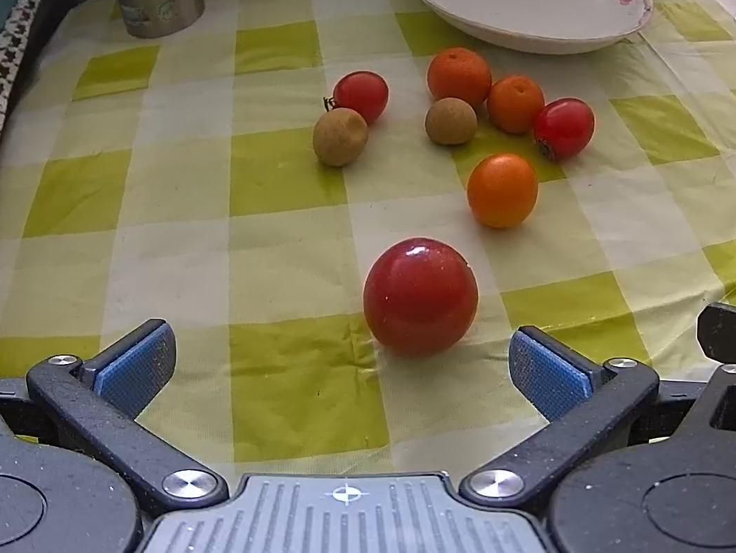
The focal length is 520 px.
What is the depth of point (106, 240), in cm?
22.9
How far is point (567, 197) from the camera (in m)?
0.240
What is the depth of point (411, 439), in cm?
17.0
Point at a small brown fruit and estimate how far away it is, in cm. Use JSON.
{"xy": [341, 130], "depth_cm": 24.5}
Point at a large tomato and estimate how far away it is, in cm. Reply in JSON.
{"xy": [418, 291], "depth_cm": 17.2}
